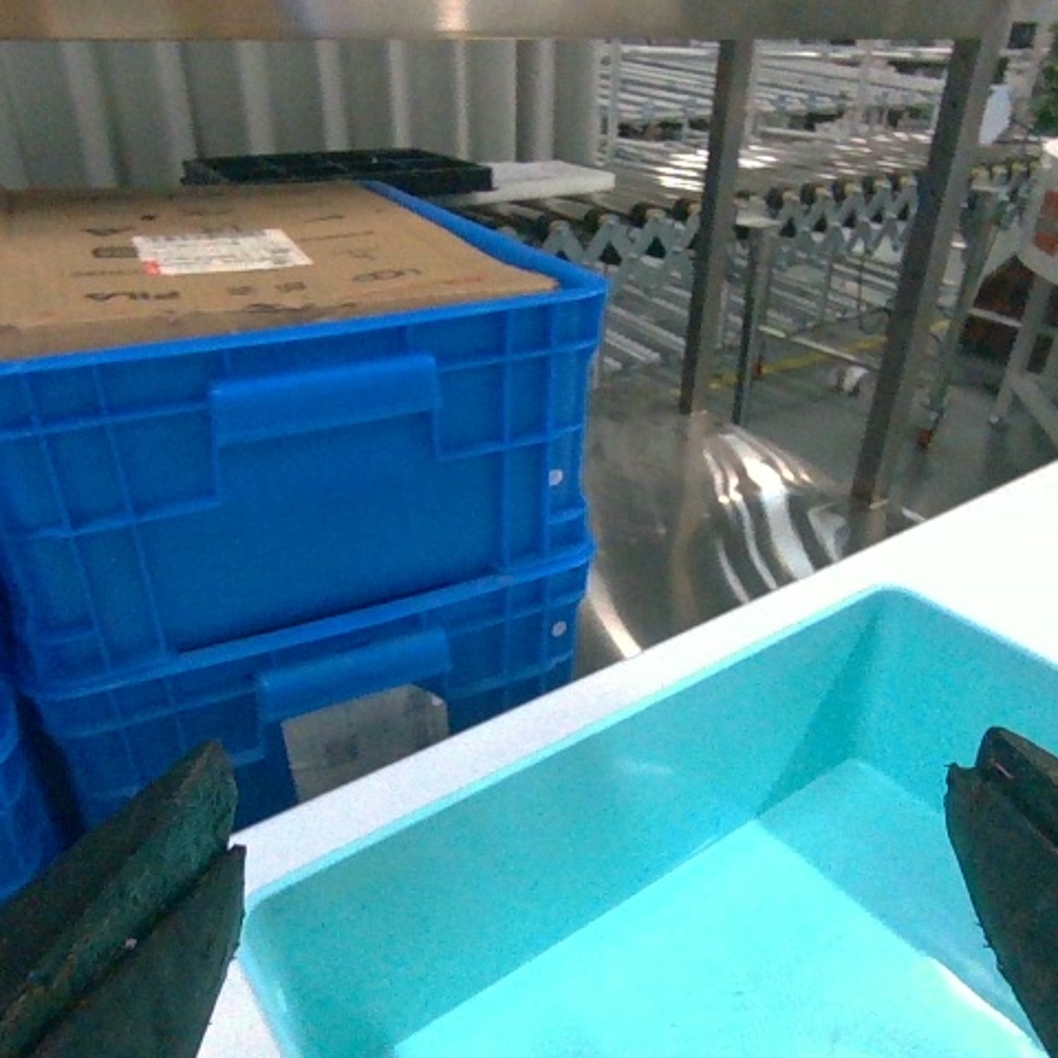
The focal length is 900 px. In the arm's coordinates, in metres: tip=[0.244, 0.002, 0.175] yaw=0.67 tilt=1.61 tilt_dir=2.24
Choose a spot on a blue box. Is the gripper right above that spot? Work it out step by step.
Blue box: pixel (530, 847)
Where the gripper would land: below the picture
Offset right in the picture ≈ -0.008 m
Offset up in the picture ≈ 0.157 m
Picture right, in the arm's axes = (cos(yaw), sin(yaw)) = (cos(0.67), sin(0.67)) = (0.784, 0.621)
Picture up, in the arm's axes = (-sin(yaw), cos(yaw)) = (-0.621, 0.784)
Move = offset right × picture right + offset up × picture up = -0.008 × (0.784, 0.621) + 0.157 × (-0.621, 0.784) = (-0.104, 0.118) m
Target = tip + move = (0.244, 0.002) + (-0.104, 0.118) = (0.140, 0.120) m
Length of the move = √((-0.104)² + 0.118²) = 0.157 m
Lined up (within 0.02 m)? 0.157 ≥ 0.02, so no
